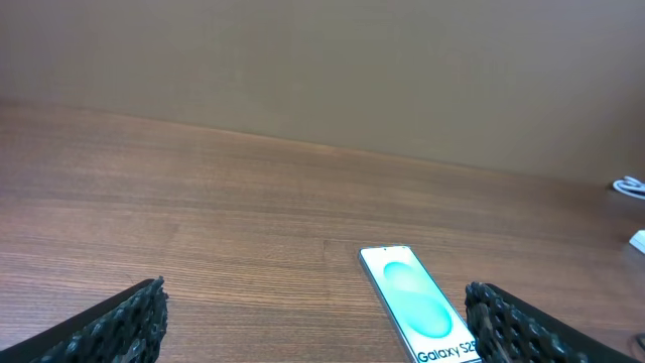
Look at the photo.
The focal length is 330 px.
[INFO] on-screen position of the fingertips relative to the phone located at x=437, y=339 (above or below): above
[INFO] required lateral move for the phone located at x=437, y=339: right
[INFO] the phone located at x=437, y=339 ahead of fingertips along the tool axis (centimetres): 12.8
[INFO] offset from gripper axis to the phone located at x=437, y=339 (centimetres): right by 10.3 and down by 18.1
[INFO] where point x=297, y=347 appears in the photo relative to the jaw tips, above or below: below
